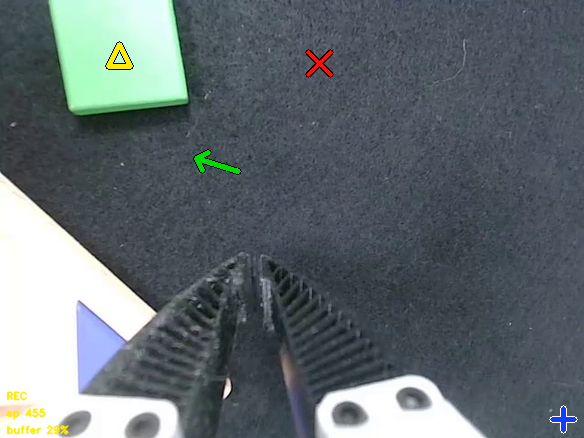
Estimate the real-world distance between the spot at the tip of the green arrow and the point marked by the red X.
57 mm
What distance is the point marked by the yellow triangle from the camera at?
127 mm
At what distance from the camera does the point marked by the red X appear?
152 mm
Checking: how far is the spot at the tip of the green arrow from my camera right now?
144 mm
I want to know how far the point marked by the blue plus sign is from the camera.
188 mm
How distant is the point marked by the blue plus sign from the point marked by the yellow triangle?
236 mm
